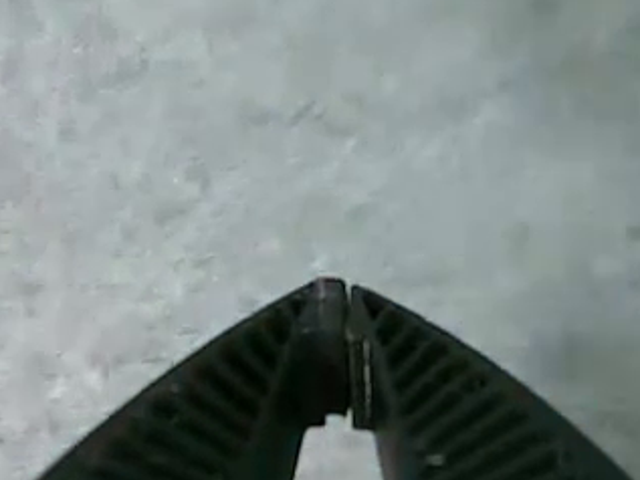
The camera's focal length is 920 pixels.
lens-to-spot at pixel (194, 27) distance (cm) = 17.4
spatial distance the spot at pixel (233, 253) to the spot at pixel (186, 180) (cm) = 1.7
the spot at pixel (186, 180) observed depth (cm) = 18.2
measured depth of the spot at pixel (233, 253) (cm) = 18.6
